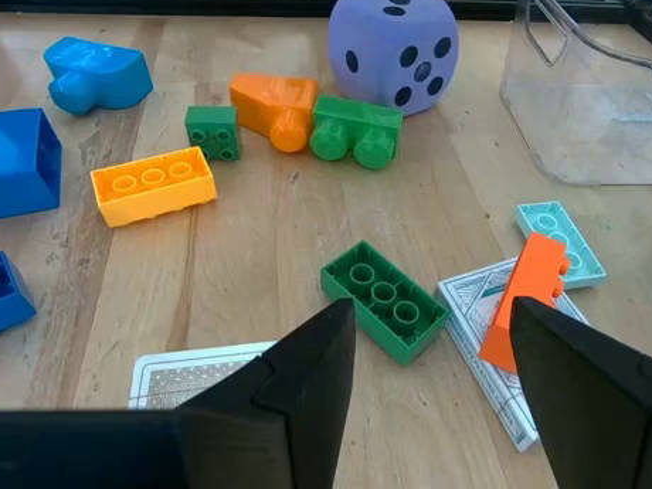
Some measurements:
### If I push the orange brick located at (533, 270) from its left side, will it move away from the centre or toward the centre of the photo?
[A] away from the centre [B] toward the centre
[A] away from the centre

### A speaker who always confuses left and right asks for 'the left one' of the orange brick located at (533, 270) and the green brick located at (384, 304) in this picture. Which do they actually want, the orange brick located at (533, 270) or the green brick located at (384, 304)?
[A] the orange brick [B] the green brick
[A] the orange brick

